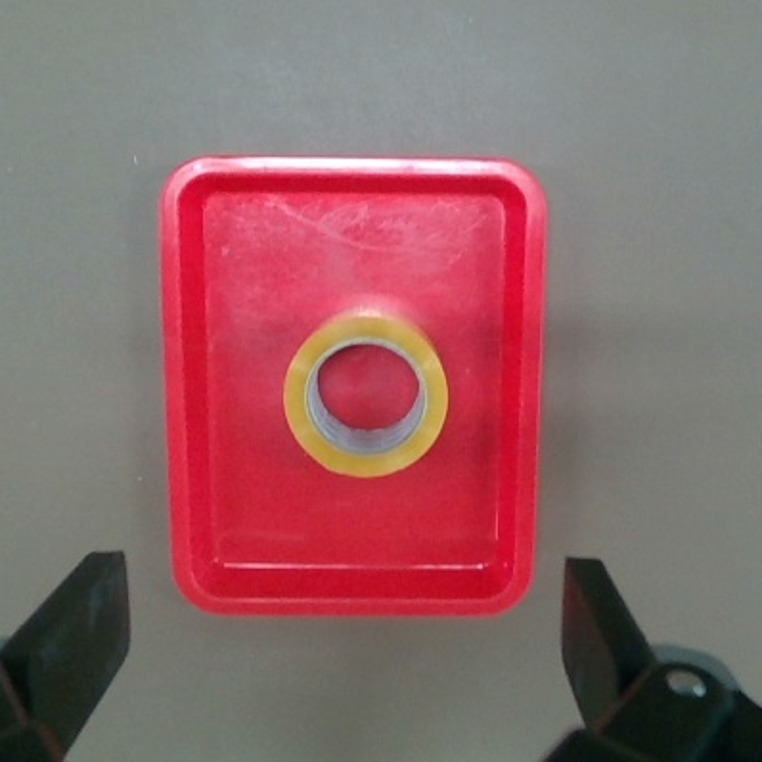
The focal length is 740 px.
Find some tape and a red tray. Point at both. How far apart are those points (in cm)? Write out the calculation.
Tape: at (347, 450), depth ≈ 51.0 cm
Red tray: at (284, 249), depth ≈ 53.9 cm
Gap in the image plane ≈ 14.8 cm
Depth gap = 53.9 − 51.0 = 2.9 cm
Straight-line distance = √(gap in the image plane² + depth gap²) = √(14.8² + 2.9²) = 15.1 cm
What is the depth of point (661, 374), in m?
0.553
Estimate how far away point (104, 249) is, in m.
0.539
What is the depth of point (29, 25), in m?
0.518
